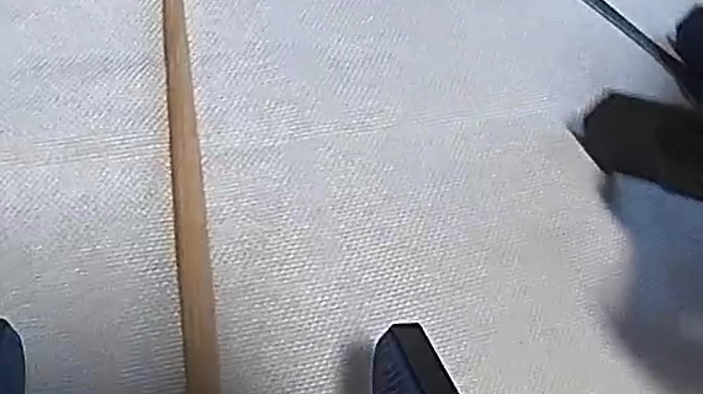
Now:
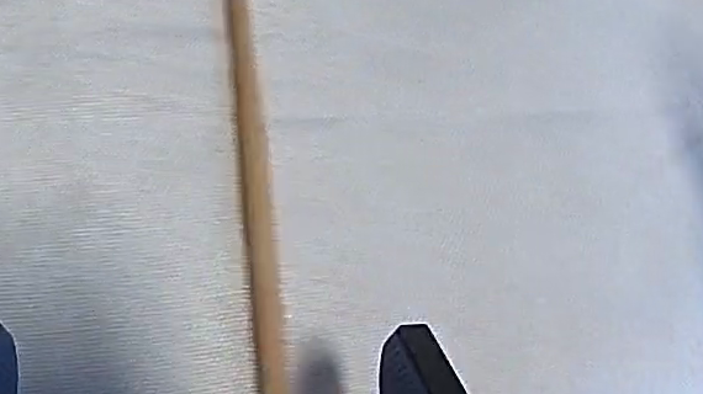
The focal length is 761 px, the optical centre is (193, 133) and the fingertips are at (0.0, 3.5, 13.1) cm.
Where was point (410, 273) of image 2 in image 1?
[372, 313]
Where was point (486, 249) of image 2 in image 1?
[463, 277]
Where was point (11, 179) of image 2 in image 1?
out of view
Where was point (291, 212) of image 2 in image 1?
[233, 254]
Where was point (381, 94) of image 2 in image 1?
[341, 110]
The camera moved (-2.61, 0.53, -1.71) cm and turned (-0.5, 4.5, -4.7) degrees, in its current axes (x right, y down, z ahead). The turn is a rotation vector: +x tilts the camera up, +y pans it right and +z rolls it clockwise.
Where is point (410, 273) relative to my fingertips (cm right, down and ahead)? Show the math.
Same point in image 1: (372, 313)
Lens distortion: small
Corrected for the turn = (372, 313) rotated by (0.5, -4.5, 4.7) degrees = (295, 315)
Shift in x = 295 − 410 = -115 px
Pixels from centre = 295 − 193 = 102 px
Depth = (focal length × move right − pixels from centre × move ahead) ÷ shift = (761 × (-2.61) − 102 × (-1.71)) ÷ (-115) = (-1986.21 − (-174.42)) ÷ (-115) = -1811.79 ÷ (-115) = 15.8 cm
Right of the camera ≈ 4.7 cm
Down from the camera ≈ 3.0 cm
Offset = (right, down, depth) − fingertips = (4.7, 3.0, 15.8) − (0.0, 3.5, 13.1) = (4.7, -0.5, 2.7) cm
Would closing now pinch that exact spot? no
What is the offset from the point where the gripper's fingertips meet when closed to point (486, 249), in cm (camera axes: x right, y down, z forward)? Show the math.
Same point in image 1: (463, 277)
Lens distortion: large, but it has little effect on this depth
Corrected for the turn = (463, 277) rotated by (0.5, -4.5, 4.7) degrees = (385, 286)
Shift in x = 385 − 486 = -101 px
Pixels from centre = 385 − 193 = 192 px
Depth = (focal length × move right − pixels from centre × move ahead) ÷ shift = (761 × (-2.61) − 192 × (-1.71)) ÷ (-101) = (-1986.21 − (-328.32)) ÷ (-101) = -1657.89 ÷ (-101) = 16.4 cm
Right of the camera ≈ 6.7 cm
Down from the camera ≈ 2.7 cm
Offset = (right, down, depth) − fingertips = (6.7, 2.7, 16.4) − (0.0, 3.5, 13.1) = (6.7, -0.8, 3.3) cm
Would closing now pinch that exact spot? no
